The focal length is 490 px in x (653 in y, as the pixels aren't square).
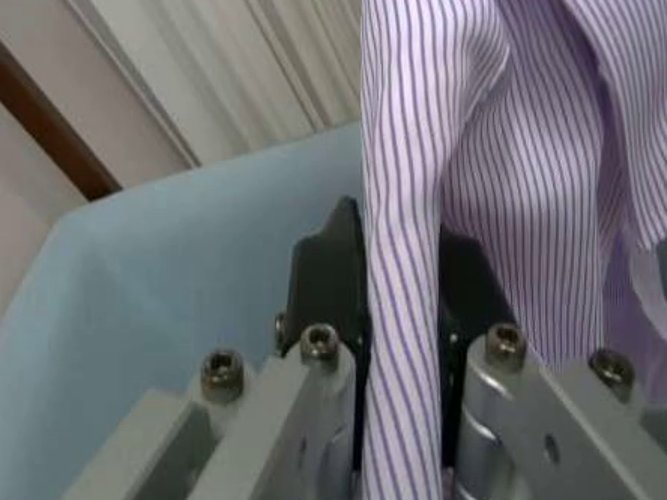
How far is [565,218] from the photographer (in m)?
0.156

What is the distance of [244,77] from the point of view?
1.126 m

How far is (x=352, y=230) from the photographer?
5.00 inches

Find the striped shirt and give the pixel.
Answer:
(401,370)

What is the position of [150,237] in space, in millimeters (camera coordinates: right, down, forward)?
(-249, -13, 662)

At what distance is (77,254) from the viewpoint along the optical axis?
0.642 meters

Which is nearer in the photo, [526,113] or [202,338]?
[526,113]

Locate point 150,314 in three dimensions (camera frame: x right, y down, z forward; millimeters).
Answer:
(-256, 67, 682)

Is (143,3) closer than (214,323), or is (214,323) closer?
(214,323)

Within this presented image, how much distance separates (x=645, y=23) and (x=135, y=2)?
1.047 metres

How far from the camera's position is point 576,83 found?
0.152 m

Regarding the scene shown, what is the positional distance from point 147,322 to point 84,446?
6.44 inches

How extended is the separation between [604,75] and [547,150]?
0.023m

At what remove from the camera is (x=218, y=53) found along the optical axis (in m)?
1.087

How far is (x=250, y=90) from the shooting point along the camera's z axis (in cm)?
114.6

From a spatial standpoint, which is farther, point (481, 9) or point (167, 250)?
point (167, 250)

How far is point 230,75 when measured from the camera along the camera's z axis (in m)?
1.116

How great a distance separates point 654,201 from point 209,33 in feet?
3.382
